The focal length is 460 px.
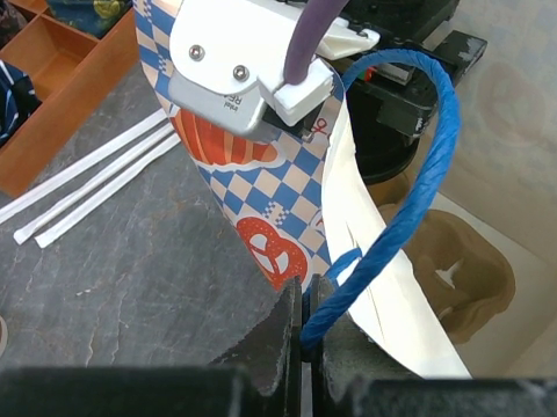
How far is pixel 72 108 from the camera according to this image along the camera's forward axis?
1.579 feet

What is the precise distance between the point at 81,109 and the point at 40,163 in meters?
0.07

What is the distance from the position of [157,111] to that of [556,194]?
38.7 cm

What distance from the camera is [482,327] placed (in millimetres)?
370

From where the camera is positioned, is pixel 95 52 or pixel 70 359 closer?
pixel 70 359

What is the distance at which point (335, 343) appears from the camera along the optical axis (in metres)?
0.09

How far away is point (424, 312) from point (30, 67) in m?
0.52

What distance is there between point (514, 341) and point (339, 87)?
0.31 metres

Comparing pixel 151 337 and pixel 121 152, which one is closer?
pixel 151 337

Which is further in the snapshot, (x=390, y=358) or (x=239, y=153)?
(x=239, y=153)

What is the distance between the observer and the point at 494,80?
286mm

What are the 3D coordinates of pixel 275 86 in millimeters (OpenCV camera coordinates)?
(-1, -37, 140)

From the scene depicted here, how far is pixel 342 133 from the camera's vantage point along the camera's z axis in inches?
6.92

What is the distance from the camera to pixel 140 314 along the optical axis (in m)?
0.41

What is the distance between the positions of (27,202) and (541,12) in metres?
0.46

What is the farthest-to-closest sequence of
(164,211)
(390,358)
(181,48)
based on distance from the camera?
(164,211)
(181,48)
(390,358)

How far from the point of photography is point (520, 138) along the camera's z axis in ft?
0.99

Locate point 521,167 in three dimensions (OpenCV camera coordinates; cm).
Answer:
(17.7, -3.0, 32.0)

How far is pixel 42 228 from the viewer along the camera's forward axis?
45.0 cm

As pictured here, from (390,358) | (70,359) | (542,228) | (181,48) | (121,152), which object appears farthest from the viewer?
(121,152)

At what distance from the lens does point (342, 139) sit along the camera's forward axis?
0.572 ft

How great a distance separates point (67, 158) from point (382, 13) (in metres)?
0.38

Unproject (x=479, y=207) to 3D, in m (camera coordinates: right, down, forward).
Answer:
(0.182, -0.001, 0.398)
